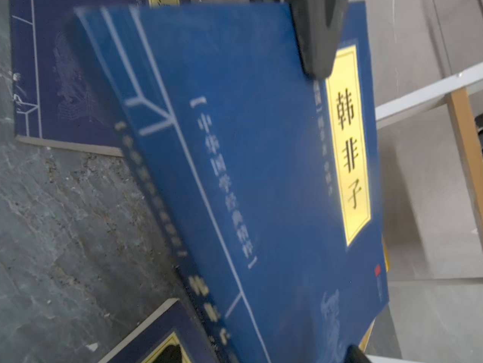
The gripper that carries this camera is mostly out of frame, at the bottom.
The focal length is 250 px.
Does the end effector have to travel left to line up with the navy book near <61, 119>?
Yes
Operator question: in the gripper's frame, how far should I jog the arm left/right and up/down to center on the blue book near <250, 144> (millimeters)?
Left: 3 millimeters, up: 70 millimeters
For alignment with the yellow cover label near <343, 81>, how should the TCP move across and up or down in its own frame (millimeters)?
Right: 41 millimeters, up: 84 millimeters
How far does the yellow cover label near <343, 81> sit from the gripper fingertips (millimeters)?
Approx. 119 millimeters
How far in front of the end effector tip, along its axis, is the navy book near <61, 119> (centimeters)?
Approx. 10.0 centimeters
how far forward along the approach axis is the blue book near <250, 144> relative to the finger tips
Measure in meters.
Approx. 0.013 meters
